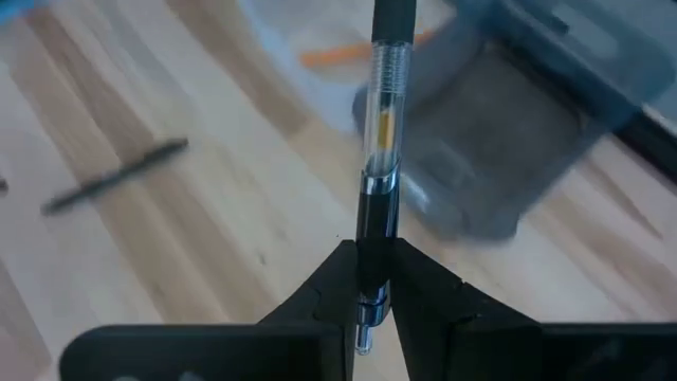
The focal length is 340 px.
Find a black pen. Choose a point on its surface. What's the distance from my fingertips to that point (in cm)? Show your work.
Where the fingertips would meet: at (372, 250), depth ≈ 10.9 cm
Black pen: at (92, 188), depth ≈ 31.6 cm
Forward = object depth − fingertip depth = 31.6 − 10.9 = 20.7 cm
Right of the fingertips ≈ -24.0 cm
Down from the fingertips ≈ -2.1 cm
Total distance = √(forward² + right² + down²) = √(20.7² + (-24.0)² + (-2.1)²) = 31.8 cm
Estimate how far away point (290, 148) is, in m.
0.32
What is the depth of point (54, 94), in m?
0.35
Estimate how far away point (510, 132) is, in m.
0.31
